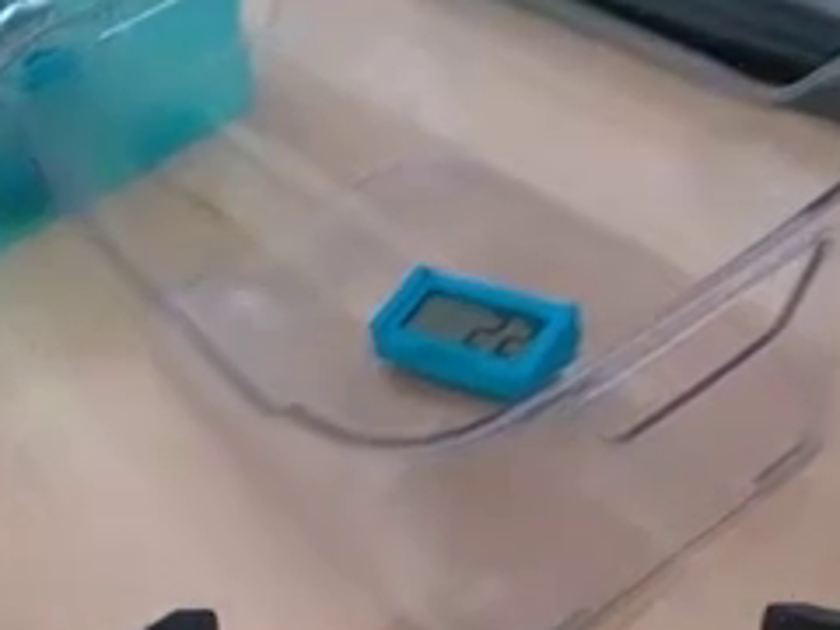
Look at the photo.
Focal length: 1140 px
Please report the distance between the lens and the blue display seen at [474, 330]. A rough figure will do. approximately 0.38 m
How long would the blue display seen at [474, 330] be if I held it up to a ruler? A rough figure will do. approximately 0.07 m
